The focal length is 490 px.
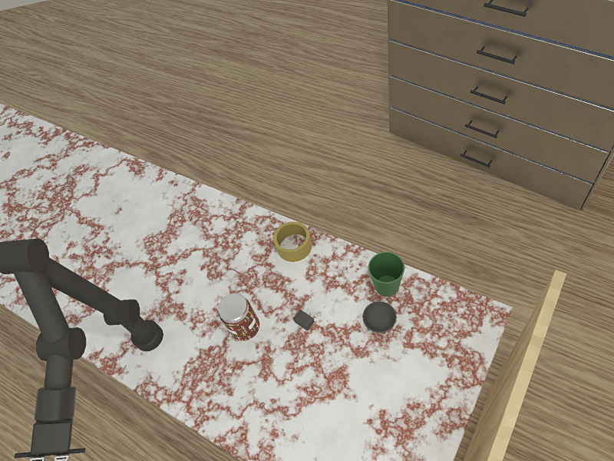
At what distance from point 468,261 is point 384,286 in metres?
0.887

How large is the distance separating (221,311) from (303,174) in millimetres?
1250

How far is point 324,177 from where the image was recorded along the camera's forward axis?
221.2 cm

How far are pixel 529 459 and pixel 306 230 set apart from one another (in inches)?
38.84

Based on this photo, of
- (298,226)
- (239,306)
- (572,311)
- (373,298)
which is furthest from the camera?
(572,311)

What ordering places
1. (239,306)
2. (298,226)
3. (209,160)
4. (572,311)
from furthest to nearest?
1. (209,160)
2. (572,311)
3. (298,226)
4. (239,306)

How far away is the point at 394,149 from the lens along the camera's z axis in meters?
2.241

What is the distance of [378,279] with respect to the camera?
46.88 inches

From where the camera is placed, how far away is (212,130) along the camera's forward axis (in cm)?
249.3

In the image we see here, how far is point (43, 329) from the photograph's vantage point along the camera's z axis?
0.807 meters

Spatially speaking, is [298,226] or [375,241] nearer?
[298,226]

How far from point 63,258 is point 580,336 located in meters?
1.647

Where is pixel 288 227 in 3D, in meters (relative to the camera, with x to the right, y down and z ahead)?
(-0.049, -0.009, 1.274)

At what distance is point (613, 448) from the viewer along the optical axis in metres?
1.463

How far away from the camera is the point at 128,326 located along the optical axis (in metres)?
1.088

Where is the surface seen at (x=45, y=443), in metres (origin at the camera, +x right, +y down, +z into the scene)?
(-0.415, 0.338, 0.784)

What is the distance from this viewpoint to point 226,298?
1096 millimetres

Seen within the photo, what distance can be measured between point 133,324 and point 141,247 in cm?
31.6

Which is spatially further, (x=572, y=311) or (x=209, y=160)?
(x=209, y=160)

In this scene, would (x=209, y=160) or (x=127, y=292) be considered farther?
(x=209, y=160)

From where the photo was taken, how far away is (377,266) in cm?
115.6

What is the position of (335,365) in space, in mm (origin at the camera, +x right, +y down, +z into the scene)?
(64, 298, 1093)

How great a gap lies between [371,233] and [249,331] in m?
0.990
